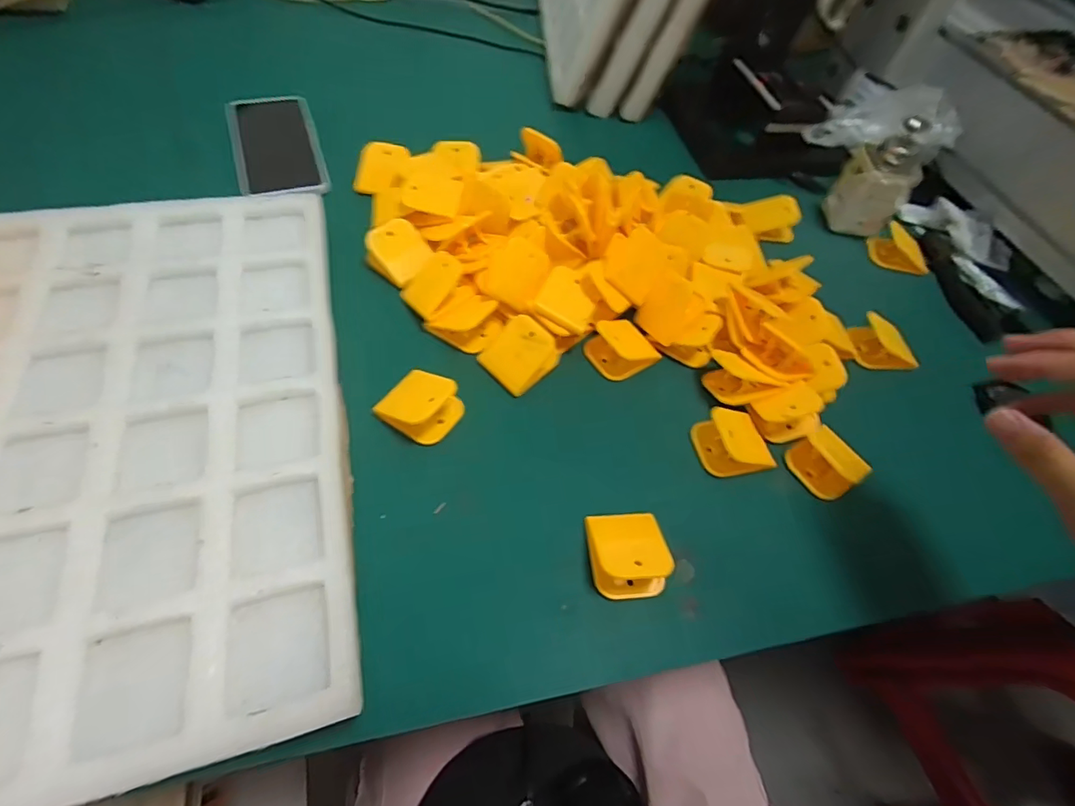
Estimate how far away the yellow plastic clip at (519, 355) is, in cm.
40.5
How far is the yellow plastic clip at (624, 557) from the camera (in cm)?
33.0
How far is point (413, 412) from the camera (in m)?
0.360
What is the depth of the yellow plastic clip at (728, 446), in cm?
37.9
